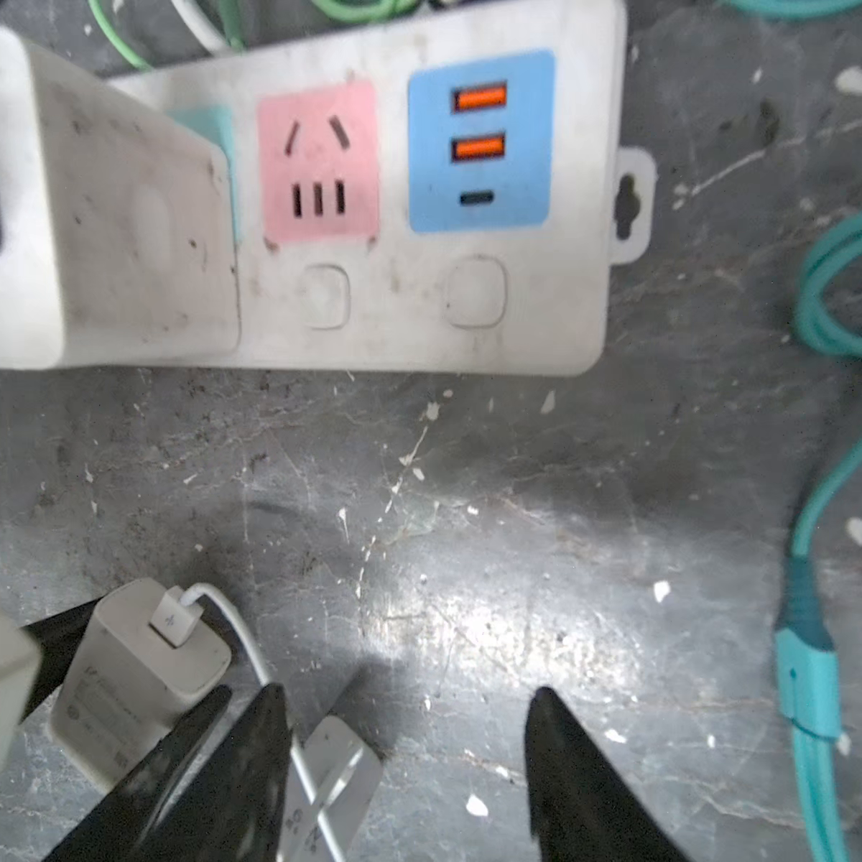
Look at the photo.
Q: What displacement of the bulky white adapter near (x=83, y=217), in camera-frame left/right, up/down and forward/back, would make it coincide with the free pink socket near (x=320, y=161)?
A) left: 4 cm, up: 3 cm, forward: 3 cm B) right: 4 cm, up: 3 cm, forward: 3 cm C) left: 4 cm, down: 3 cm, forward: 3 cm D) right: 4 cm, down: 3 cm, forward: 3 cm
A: B)
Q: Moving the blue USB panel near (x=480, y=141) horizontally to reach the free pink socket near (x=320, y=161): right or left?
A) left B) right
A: A)
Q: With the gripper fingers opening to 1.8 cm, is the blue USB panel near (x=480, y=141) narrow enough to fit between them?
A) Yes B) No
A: B)
